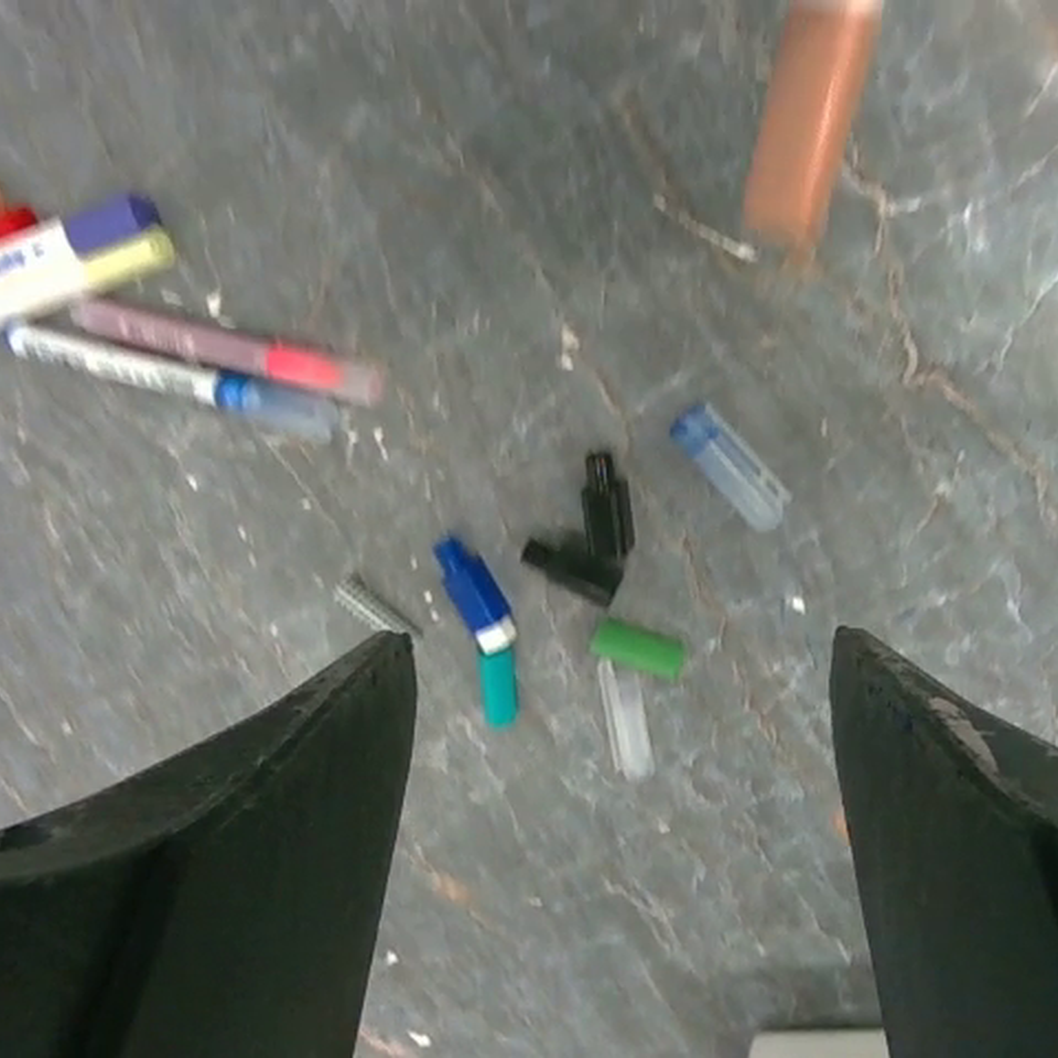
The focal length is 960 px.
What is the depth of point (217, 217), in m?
0.314
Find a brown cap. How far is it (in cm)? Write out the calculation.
Position in the image: (801, 126)
Opposite edges: (765, 107), (849, 128)
Apparent span = √((849 - 765)² + (128 - 107)²) = 87 px
True span ≈ 1.2 cm
Distance from the camera = focal length × true span / apparent span = 960 × 1.2 / 87 = 13.2 cm
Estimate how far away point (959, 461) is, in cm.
27.7
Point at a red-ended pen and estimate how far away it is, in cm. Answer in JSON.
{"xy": [173, 336], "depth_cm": 32.5}
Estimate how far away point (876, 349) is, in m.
0.272
